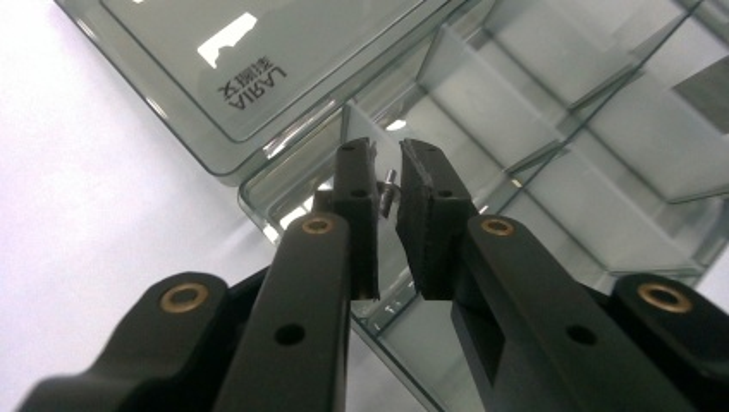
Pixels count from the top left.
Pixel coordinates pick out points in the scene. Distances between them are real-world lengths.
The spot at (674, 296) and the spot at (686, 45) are 6.6 in apart.
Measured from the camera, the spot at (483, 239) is 3.0 in away.
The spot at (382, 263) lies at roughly 6.2 in from the camera.
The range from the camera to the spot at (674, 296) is 2.5 in.
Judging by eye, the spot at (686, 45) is 6.7 in from the camera.
